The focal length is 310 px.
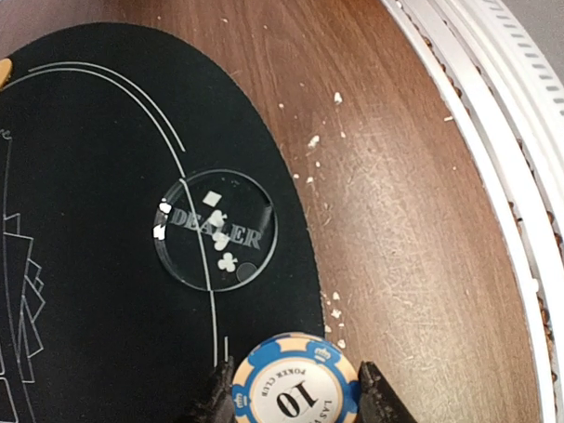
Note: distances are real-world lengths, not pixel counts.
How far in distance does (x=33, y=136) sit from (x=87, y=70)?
0.064 meters

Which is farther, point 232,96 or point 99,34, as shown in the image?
point 99,34

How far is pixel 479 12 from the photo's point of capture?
18.9cm

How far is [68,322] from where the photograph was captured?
5.61 inches

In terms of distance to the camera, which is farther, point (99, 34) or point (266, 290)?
point (99, 34)

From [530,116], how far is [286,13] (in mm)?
187

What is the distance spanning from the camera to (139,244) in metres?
0.152

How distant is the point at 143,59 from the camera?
0.187 metres

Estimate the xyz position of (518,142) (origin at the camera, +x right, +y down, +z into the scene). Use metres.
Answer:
(0.152, -0.045, 0.159)

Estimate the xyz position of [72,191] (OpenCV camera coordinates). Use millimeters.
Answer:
(-130, -13, 164)

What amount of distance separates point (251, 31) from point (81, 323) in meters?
0.212

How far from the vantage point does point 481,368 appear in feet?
0.416

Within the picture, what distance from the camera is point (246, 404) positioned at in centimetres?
8.1

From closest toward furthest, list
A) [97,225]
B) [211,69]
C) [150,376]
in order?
[150,376], [97,225], [211,69]

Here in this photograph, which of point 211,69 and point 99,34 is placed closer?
point 211,69

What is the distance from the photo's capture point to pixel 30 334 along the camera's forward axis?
141 millimetres

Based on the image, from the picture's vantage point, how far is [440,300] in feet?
0.456

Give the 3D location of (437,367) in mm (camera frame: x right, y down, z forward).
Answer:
(77, 78, 130)

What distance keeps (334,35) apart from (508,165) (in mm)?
141

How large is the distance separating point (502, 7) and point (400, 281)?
0.863 feet

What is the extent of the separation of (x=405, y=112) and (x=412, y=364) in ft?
0.456

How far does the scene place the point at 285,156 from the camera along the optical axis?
16.3 cm

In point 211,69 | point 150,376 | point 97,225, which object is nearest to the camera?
point 150,376
